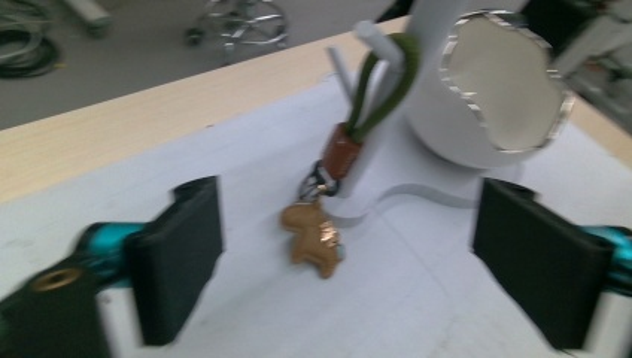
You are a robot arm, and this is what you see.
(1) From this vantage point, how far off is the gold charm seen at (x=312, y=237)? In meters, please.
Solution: roughly 0.228 m
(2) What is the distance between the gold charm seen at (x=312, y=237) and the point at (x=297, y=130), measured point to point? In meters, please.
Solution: roughly 0.111 m
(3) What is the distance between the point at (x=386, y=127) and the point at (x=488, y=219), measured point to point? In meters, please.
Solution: roughly 0.108 m
